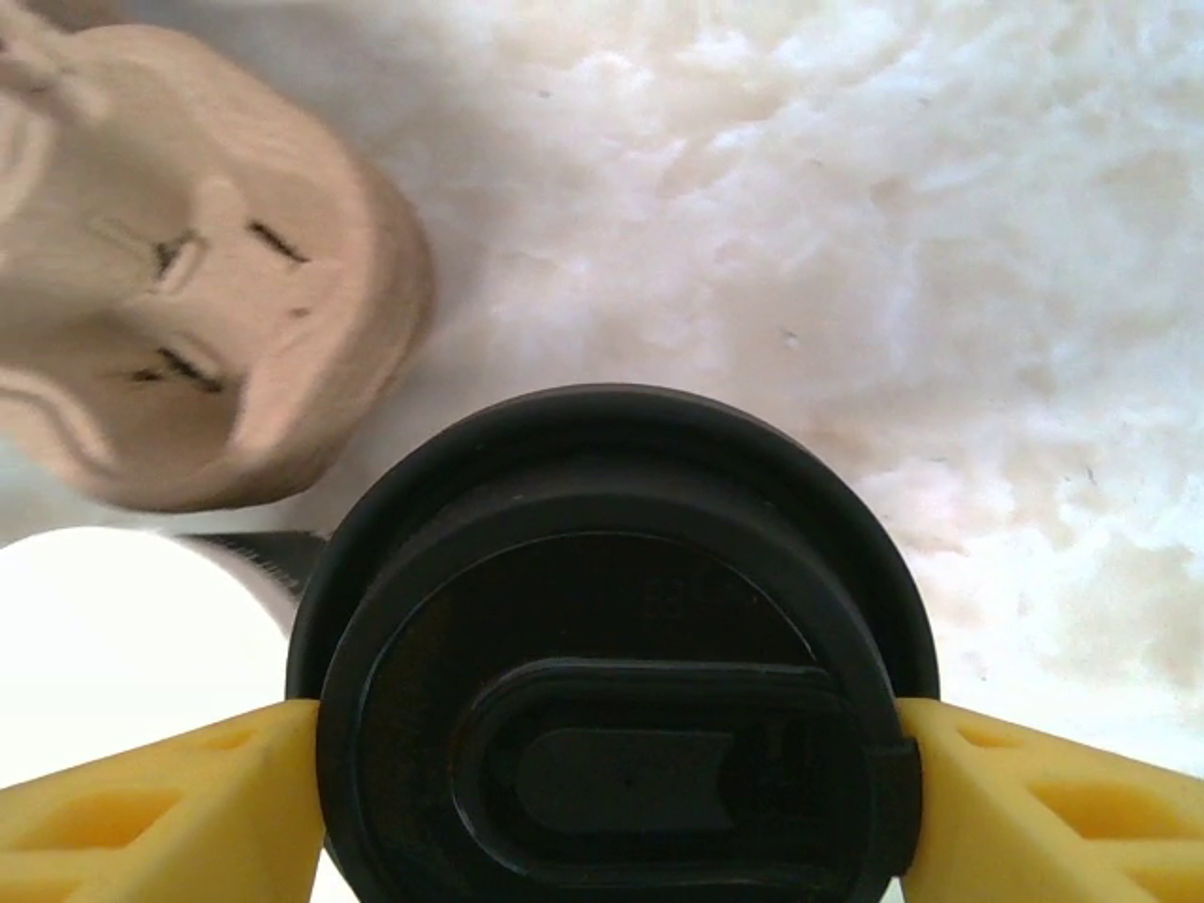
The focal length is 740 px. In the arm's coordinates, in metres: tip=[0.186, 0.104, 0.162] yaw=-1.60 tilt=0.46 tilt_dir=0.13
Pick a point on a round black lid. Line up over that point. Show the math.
Round black lid: at (602, 640)
Going straight down, the gripper lands at: (607, 739)
Offset right in the image ≈ 0.000 m
Offset up in the image ≈ 0.015 m
Image right, in the arm's axes = (cos(yaw), sin(yaw)) = (cos(-1.60), sin(-1.60)) = (-0.029, -1.000)
Image up, in the arm's axes = (-sin(yaw), cos(yaw)) = (1.000, -0.029)
Move = offset right × image right + offset up × image up = 0.000 × (-0.029, -1.000) + 0.015 × (1.000, -0.029) = (0.015, 0.000) m
Target = tip + move = (0.186, 0.104) + (0.015, 0.000) = (0.201, 0.104) m
Length of the move = √(0.015² + 0.000²) = 0.015 m
Already lined up (within 0.02 m)? 0.015 < 0.02, so yes
